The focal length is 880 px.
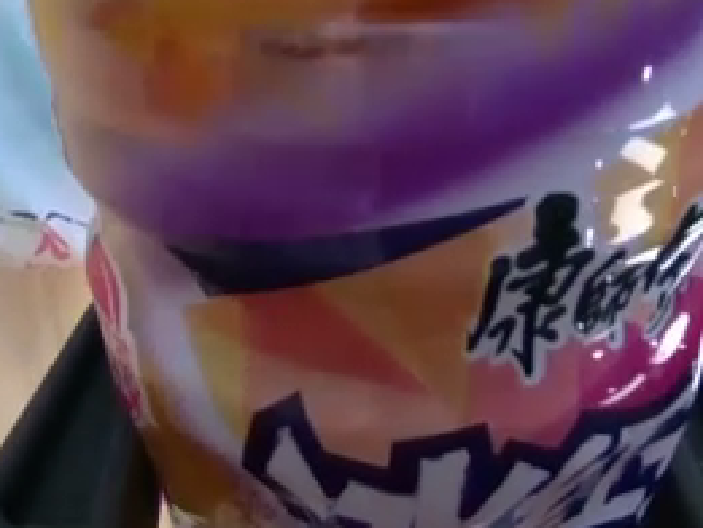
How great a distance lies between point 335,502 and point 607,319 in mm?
26

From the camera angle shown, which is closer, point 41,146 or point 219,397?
point 219,397

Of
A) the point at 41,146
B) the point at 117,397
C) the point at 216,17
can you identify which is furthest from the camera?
the point at 41,146

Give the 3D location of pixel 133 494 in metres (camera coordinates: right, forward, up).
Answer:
(-0.021, 0.085, -0.023)

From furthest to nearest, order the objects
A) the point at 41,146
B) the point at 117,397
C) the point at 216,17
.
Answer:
the point at 41,146, the point at 117,397, the point at 216,17

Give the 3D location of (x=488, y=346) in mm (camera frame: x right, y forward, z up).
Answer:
(10, 64, -6)

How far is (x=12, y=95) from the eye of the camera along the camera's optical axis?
223 millimetres

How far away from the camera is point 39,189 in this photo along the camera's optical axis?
9.19 inches

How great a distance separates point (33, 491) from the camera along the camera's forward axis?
82 mm

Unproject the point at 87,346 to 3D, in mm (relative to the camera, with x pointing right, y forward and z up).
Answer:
(-30, 98, -9)

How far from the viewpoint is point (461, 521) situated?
7.4 cm

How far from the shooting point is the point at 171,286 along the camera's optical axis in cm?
6.6

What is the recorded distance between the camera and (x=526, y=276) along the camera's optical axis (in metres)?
0.06

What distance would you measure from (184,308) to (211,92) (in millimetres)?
18

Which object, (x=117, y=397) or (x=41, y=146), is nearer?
(x=117, y=397)

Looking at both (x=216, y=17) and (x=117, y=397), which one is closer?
(x=216, y=17)

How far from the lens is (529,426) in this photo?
0.07 meters

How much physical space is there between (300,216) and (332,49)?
0.01m

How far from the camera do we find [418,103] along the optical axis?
2.17 inches

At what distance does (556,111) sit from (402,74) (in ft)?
0.03

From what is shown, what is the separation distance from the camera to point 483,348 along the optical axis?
0.06 m

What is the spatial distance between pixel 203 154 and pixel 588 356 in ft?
0.11
